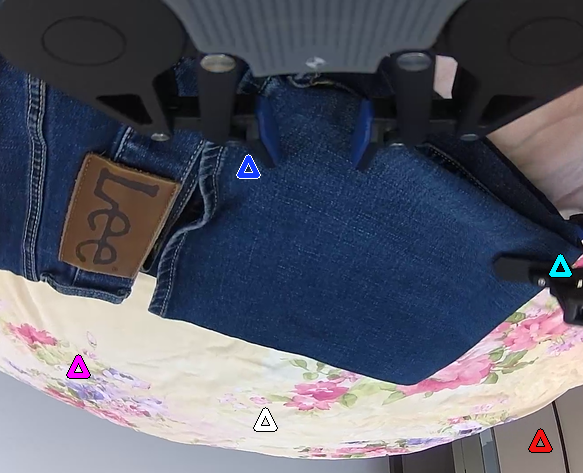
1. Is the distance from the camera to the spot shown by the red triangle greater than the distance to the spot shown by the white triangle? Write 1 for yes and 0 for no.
1
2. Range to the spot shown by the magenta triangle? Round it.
41 cm
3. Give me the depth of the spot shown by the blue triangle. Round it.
15 cm
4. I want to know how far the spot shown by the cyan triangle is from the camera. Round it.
15 cm
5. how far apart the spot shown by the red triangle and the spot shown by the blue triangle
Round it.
190 cm
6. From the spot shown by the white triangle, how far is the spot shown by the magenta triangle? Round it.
33 cm
